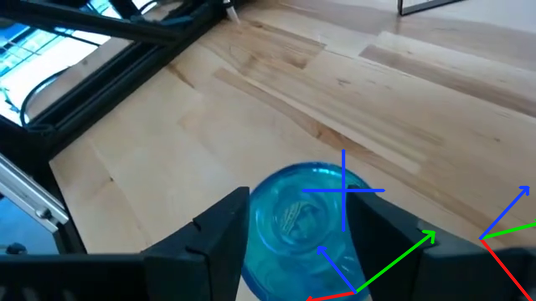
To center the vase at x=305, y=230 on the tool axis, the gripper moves 4 mm to the right and 19 mm down.
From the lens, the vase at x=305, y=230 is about 119 mm away.
